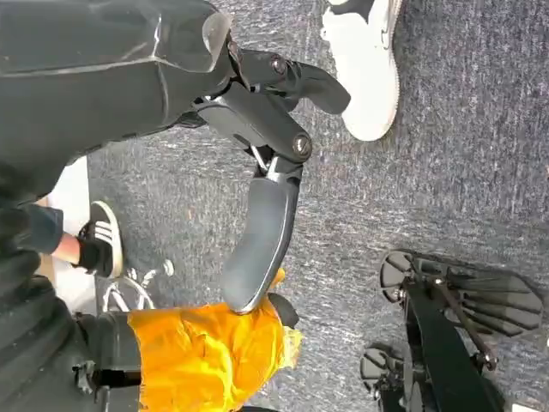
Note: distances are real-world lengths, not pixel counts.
Question: Length of the straight line joining point (523,148) and point (391,22)? Reply in plain English.
Answer: Straight line: 0.242 metres.

Question: I'm trying to figure out if point (391,22) or point (202,286) is closer to the camera. Which? Reply in plain English.
Answer: Point (391,22) is closer.

Question: depth from camera for point (443,154)
Reply in plain English.
Answer: Roughly 0.524 metres.

Question: Work out how much farther point (455,264) lies from the camera than point (532,106) does. Reply in plain English.
Answer: By about 0.082 metres.

Question: Please determine how far apart point (455,264) and point (495,59) are. Reply in plain English.
Answer: Estimated: 0.285 metres.

Question: Let me know whether point (523,148) is farther from the camera than 0.2 metres.
Answer: Yes.

Question: Estimate depth: point (495,59). Reply in plain English.
Answer: About 0.464 metres from the camera.

Question: Give the 3D distance separating point (532,106) and point (443,154). Reply in plain English.
Answer: Best guess: 0.121 metres.

